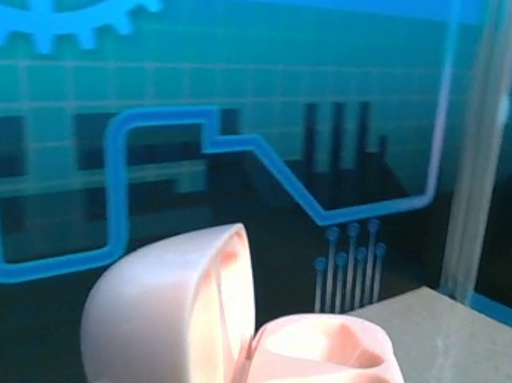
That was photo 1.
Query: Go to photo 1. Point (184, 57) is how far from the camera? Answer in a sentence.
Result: The camera depth at point (184, 57) is 0.584 metres.
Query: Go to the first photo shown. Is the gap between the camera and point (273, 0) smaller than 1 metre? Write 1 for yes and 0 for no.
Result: 1
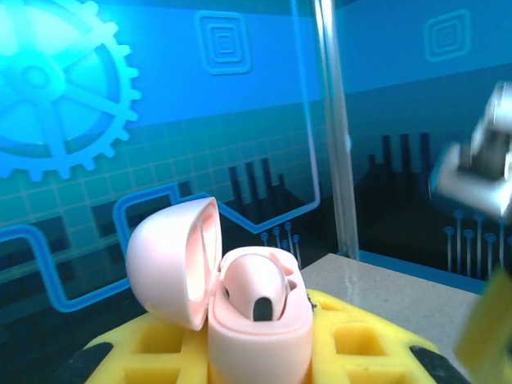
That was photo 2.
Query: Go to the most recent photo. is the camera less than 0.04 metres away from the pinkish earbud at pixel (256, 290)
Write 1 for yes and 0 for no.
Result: 0
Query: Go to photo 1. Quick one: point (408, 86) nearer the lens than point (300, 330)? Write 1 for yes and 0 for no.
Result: 0
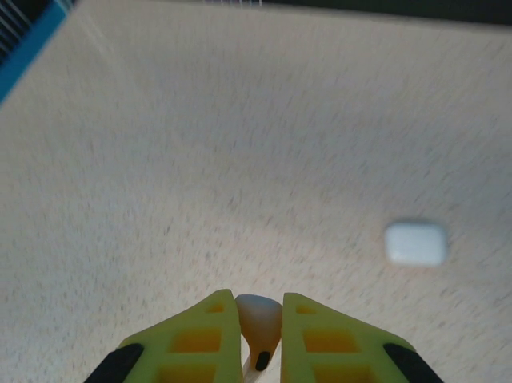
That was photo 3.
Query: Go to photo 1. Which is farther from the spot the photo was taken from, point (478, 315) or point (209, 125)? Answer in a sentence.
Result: Of the pair point (478, 315) and point (209, 125), the one farther out is point (478, 315).
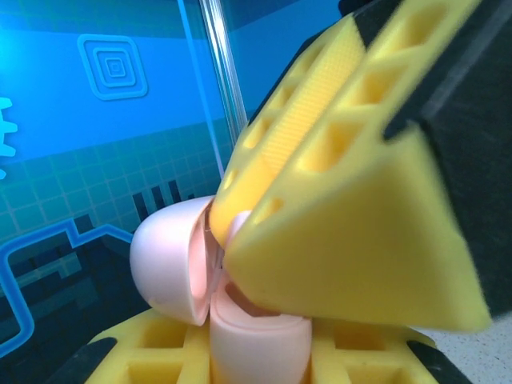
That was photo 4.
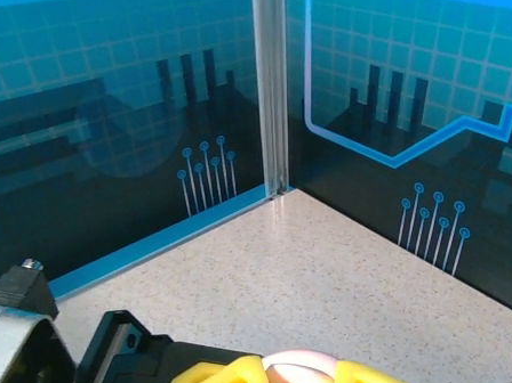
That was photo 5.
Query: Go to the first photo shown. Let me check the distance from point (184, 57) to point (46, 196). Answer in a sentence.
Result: Point (184, 57) and point (46, 196) are 0.186 metres apart.
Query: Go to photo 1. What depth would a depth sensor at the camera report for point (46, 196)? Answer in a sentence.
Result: Point (46, 196) appears at a camera distance of 0.543 metres.
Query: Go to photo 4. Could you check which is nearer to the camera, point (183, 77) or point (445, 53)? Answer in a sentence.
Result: Depth-wise, of point (183, 77) and point (445, 53), the nearer is point (445, 53).
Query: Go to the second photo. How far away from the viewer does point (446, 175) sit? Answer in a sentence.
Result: Point (446, 175) lies at roughly 0.165 metres from the camera.
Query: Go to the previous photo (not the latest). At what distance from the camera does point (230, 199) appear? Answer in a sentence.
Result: Along the camera's viewing axis, point (230, 199) is 0.069 metres out.
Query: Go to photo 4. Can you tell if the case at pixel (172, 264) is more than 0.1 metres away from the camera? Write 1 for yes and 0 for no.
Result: 0
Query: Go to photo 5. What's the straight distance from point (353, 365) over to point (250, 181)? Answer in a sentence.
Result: The distance separating point (353, 365) and point (250, 181) is roughly 0.891 metres.
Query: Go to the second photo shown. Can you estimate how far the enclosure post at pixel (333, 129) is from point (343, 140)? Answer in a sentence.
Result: Between point (343, 140) and the enclosure post at pixel (333, 129), the distance is 0.038 metres.
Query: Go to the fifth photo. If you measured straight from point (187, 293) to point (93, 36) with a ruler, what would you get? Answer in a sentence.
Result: As the crow flies, point (187, 293) to point (93, 36) is 0.403 metres.
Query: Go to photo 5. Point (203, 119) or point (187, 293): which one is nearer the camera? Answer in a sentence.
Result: Of the two, point (203, 119) and point (187, 293), the one nearest the camera is point (187, 293).
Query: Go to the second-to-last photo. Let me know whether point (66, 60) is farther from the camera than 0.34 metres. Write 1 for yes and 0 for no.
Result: 1
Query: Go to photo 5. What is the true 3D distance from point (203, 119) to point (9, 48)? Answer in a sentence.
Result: The straight-line distance between point (203, 119) and point (9, 48) is 0.317 metres.
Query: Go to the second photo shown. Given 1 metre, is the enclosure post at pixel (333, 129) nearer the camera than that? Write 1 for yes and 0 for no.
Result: 1
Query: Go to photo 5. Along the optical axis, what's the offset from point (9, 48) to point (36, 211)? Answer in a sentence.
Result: Along the optical axis, point (36, 211) is offset behind point (9, 48) by 0.101 metres.
